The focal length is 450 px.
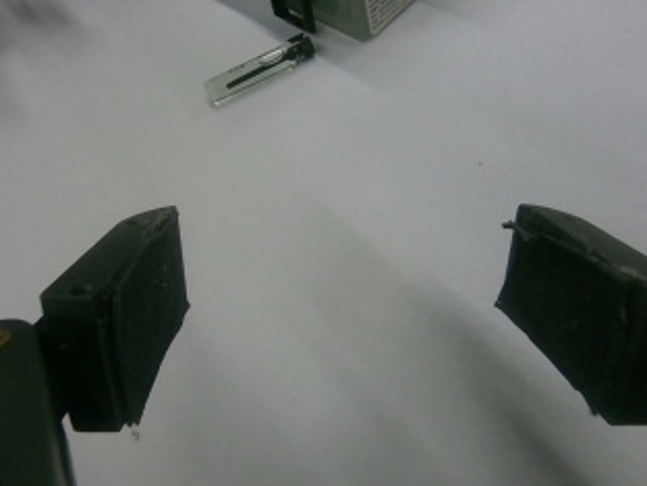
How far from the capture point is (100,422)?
7.2cm

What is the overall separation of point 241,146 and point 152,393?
0.100m

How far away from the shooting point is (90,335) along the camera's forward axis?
6.7 centimetres

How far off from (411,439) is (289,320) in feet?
0.163

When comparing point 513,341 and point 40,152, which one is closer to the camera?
point 513,341

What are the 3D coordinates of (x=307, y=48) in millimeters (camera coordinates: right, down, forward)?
(-7, -85, 198)

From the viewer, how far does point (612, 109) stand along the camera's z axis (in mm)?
150

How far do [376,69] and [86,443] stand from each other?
17.3 cm

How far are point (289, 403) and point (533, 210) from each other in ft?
0.274

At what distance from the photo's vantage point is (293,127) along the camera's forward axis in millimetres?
183

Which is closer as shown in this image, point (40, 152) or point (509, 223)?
point (509, 223)

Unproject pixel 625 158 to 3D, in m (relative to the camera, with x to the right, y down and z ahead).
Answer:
(0.093, -0.026, 0.140)

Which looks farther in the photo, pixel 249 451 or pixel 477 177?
pixel 477 177

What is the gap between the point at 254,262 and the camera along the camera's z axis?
0.157 m

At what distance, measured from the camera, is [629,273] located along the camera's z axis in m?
0.070

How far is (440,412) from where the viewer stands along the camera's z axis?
0.119m

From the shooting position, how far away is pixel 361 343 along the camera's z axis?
133 mm
